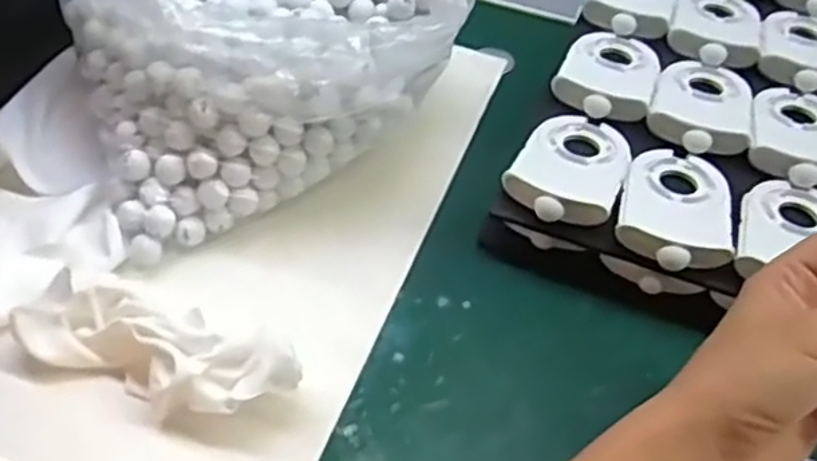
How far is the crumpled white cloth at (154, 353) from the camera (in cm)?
38.2
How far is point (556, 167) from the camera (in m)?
0.45
